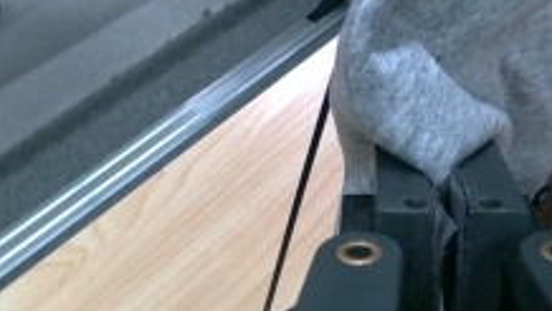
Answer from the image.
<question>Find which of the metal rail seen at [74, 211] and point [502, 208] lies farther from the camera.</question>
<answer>the metal rail seen at [74, 211]</answer>
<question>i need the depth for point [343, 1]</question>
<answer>141.4 cm</answer>
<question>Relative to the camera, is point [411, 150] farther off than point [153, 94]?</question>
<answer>no</answer>
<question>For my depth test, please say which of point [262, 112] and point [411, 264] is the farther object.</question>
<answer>point [262, 112]</answer>
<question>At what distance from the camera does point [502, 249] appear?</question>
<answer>7.7 cm</answer>
